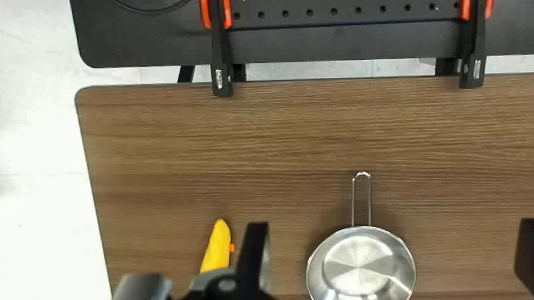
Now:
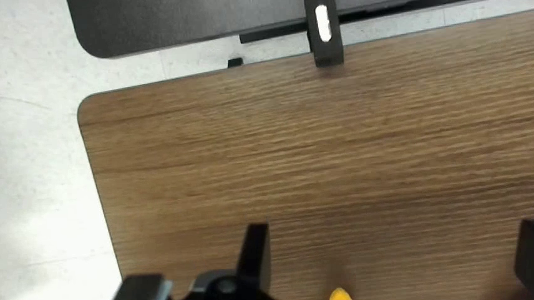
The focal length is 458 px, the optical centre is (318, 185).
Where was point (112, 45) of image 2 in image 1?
[100, 61]
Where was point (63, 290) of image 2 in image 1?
[29, 200]
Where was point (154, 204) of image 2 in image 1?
[117, 157]
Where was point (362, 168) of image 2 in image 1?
[242, 153]
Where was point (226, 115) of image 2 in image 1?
[165, 111]
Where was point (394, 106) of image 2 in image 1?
[263, 121]
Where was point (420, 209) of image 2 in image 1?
[274, 180]
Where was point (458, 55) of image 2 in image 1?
[300, 99]
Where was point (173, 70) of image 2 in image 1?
hidden
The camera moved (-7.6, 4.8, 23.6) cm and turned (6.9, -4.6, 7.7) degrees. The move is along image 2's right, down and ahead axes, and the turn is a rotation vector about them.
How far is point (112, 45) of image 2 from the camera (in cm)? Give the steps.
Match in image 1: (100, 61)
Lens distortion: small
Corrected for the turn = (100, 61) rotated by (-6.9, 4.6, -7.7) degrees = (137, 148)
Disparity in y = 148 - 45 = 103 px
Pixels from centre = 148 - 185 = -37 px
Depth = (focal length · move down - pixels from centre · move ahead) / disparity = (458 · 4.8 - (-37) · 23.6) / 103 = (2198.4 - (-873.2)) / 103 = 3071.6 / 103 = 29.8 cm
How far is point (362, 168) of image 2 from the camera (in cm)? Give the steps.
Match in image 1: (242, 153)
Lens distortion: small
Corrected for the turn = (242, 153) rotated by (-6.9, 4.6, -7.7) degrees = (279, 216)
Disparity in x = 279 - 362 = -83 px
Pixels from centre = 279 - 318 = -39 px
Depth = (focal length · move right - pixels from centre · move ahead) / disparity = (458 · (-7.6) - (-39) · 23.6) / (-83) = (-3480.8 - (-920.4)) / (-83) = -2560.4 / (-83) = 30.8 cm
